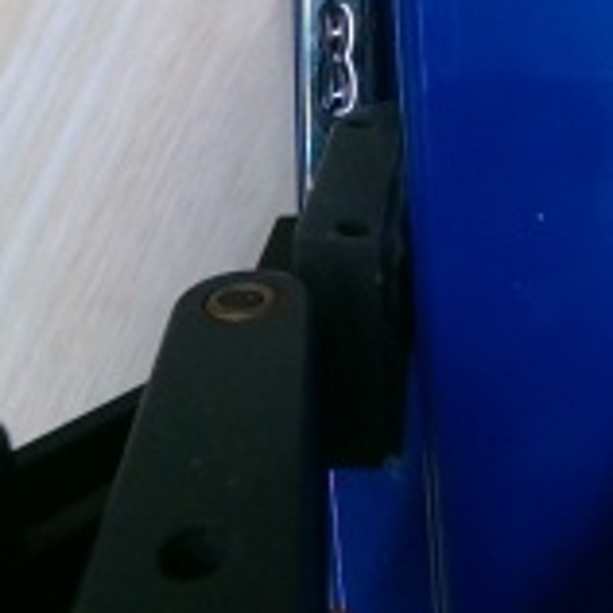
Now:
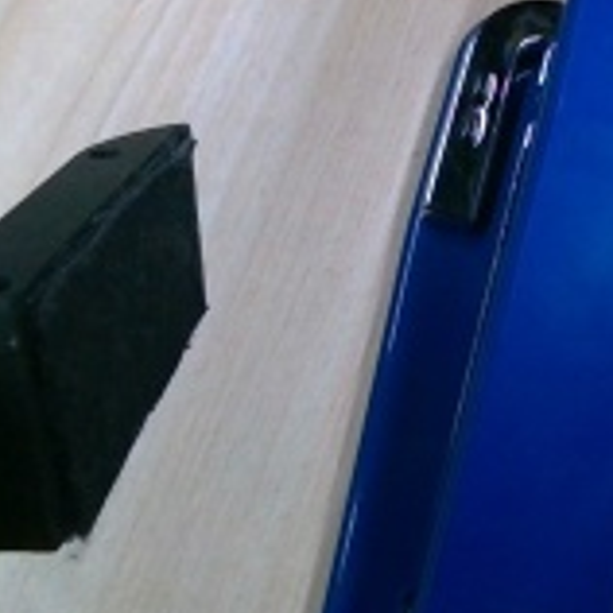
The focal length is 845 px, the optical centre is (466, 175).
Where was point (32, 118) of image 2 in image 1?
out of view
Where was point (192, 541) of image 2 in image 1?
[153, 255]
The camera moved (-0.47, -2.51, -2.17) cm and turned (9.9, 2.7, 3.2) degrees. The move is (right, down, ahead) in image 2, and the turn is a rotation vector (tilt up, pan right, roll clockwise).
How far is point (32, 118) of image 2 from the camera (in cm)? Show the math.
Match in image 1: out of view, so can't triangulate
Estimated depth ≈ 16.3 cm
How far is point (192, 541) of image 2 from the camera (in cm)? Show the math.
Match in image 1: (153, 255)
Lens distortion: small
With the camera's turn undone = (153, 255) rotated by (-9.9, -2.7, -3.2) degrees = (105, 429)
Parallax in y = 429 − 541 = -112 px
Pixels from centre = 429 − 175 = 254 px
Depth = (focal length × move down − pixels from centre × move ahead) / parallax = (845 × (-2.51) − 254 × (-2.17)) / (-112) = (-2120.95 − (-551.18)) / (-112) = -1569.77 / (-112) = 14.0 cm
